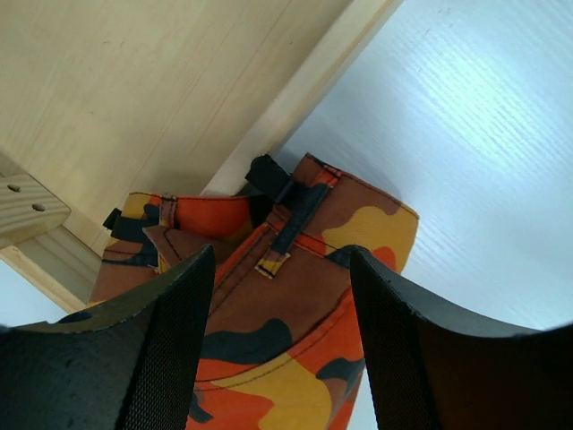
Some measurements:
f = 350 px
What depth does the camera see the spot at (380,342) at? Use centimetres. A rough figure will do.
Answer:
10
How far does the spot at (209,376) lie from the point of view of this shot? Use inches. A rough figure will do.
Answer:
8
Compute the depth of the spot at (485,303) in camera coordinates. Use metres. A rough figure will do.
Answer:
0.25
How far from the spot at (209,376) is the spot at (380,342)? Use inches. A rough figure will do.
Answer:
5
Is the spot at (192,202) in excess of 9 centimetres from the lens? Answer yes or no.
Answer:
Yes
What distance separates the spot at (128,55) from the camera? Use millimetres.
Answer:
240
